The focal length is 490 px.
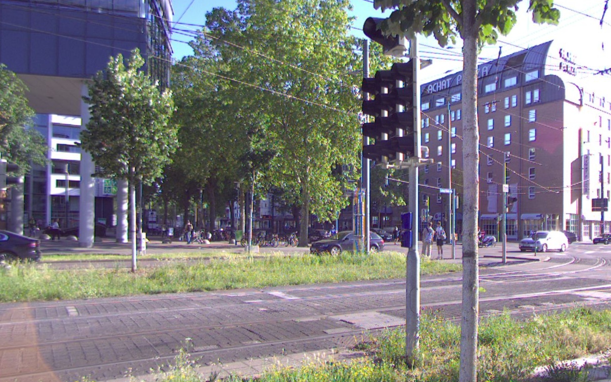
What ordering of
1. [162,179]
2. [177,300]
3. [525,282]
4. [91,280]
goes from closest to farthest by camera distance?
[177,300] → [91,280] → [525,282] → [162,179]

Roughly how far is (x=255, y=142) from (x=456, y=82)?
25.9m

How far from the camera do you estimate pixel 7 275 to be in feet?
38.9

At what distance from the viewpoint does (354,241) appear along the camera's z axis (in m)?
21.6

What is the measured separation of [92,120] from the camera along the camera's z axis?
14472mm

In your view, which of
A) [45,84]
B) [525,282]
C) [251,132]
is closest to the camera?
[525,282]

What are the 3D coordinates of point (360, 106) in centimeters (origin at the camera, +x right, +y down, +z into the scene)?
(69, -101, 609)

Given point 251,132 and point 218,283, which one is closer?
point 218,283

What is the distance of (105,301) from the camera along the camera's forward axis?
1011cm

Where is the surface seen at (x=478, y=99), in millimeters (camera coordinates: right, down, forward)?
(1108, -565, 3057)

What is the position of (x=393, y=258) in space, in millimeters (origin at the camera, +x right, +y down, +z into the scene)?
(3770, 2766, 20471)

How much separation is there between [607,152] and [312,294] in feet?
266

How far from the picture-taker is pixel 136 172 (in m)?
14.9

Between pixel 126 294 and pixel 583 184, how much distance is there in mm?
72914

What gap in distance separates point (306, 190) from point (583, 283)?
27324mm

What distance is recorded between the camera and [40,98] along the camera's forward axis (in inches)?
1483

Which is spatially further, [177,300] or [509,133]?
[509,133]

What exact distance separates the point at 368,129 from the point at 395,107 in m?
0.46

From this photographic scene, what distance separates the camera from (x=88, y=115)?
15.0 metres

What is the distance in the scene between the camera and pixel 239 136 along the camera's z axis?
32.7 meters

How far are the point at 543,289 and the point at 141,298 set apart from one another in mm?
9642

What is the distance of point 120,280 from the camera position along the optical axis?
41.4 feet

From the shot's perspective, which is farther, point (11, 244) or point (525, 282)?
point (11, 244)
